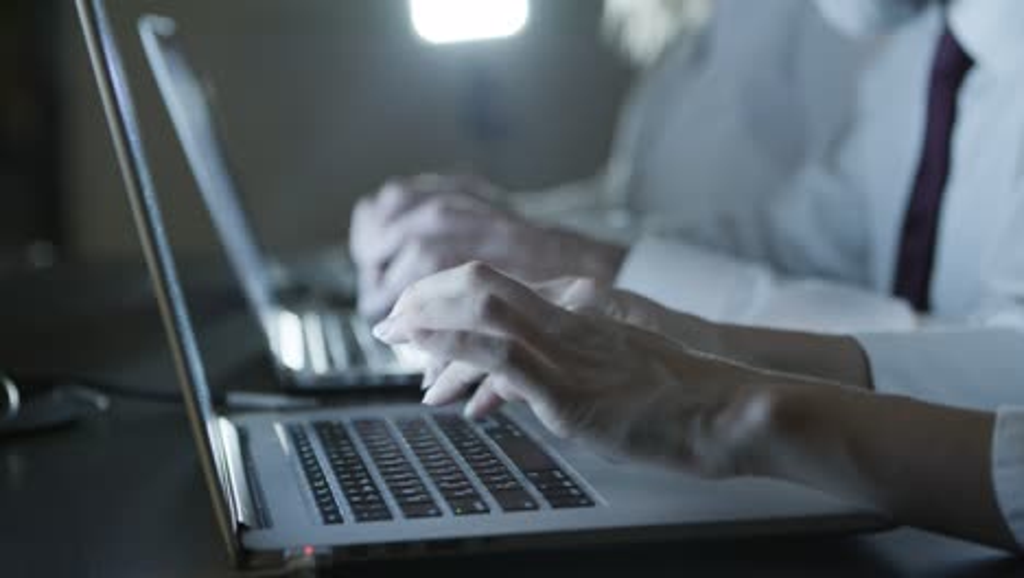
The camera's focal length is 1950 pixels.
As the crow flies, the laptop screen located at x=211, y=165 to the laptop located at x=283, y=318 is 0.13 m.
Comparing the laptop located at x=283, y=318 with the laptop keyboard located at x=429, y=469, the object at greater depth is the laptop.
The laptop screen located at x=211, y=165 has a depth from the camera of 1.33 m.
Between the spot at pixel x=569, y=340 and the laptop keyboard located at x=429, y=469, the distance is 0.08 m.
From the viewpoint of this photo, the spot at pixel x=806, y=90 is 1.66 m away.
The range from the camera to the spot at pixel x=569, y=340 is 0.74 m.
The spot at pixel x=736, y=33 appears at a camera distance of 1.76 m.
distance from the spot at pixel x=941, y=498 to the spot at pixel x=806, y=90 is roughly 0.97 m
